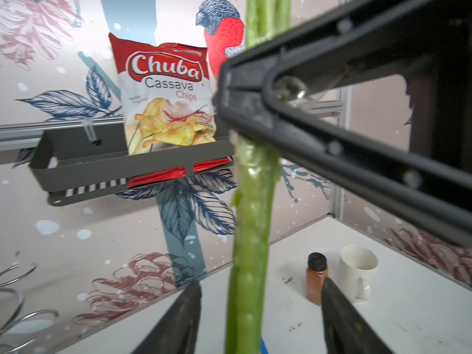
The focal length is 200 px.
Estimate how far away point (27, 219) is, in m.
0.385
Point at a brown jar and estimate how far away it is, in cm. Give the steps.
Location: (316, 277)
Edges: (313, 302), (319, 253)
Size in pixels = √((319 - 313)² + (302 - 253)²) = 49 px
Physical size ≈ 11.5 cm
Distance from the camera = focal length × physical size / size in pixels = 200 × 11.5 / 49 = 46.9 cm
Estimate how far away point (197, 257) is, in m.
0.593
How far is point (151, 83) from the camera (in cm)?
36.2
